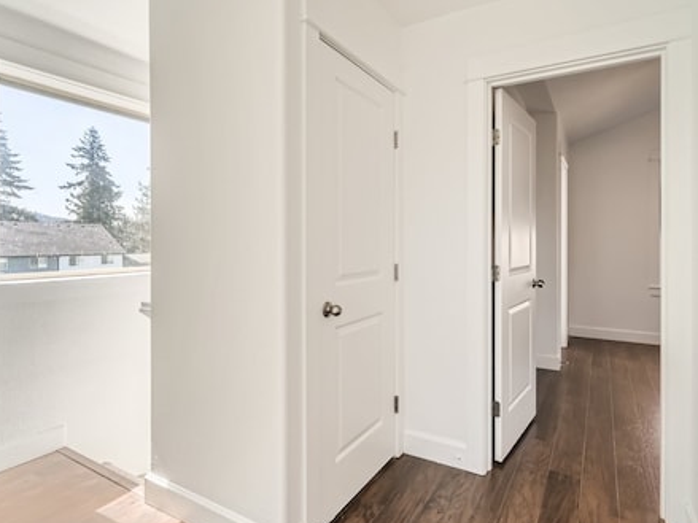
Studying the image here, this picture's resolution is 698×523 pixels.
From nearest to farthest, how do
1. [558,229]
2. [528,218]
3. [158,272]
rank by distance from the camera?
[158,272], [528,218], [558,229]

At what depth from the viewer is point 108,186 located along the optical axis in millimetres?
2958

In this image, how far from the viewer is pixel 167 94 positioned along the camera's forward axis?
1932 mm

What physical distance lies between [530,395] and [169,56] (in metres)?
2.74

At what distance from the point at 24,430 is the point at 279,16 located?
259 cm

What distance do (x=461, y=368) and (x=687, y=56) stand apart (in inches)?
67.0

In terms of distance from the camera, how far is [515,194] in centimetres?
248

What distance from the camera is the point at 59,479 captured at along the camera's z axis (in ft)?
7.67

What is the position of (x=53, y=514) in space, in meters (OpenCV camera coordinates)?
(-1.30, 1.11, 2.04)

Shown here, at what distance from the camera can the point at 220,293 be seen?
5.78 ft

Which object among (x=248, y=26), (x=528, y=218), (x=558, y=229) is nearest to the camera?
(x=248, y=26)

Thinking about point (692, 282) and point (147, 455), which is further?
point (147, 455)

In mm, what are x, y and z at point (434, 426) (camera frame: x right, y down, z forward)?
(472, 890, 2342)

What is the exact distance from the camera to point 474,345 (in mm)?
2195

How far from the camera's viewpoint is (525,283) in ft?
8.76

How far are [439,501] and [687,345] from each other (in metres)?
1.26

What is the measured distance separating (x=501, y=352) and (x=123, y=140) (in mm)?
2796

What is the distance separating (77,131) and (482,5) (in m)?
2.50

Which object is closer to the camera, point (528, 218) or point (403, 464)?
point (403, 464)

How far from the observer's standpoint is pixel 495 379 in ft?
7.42

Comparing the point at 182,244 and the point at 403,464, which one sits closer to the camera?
the point at 182,244

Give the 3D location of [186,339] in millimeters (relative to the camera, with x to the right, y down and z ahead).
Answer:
(-683, 328, 1895)

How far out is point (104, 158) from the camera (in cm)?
292
